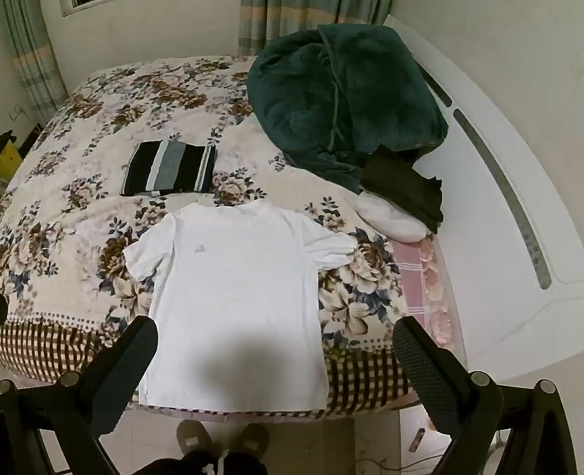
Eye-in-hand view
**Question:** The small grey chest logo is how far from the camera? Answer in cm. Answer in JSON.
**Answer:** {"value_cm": 70.8}

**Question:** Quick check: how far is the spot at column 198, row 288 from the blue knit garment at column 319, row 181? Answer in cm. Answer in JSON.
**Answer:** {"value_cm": null}

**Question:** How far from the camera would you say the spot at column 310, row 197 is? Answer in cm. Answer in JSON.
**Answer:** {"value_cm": 86.4}

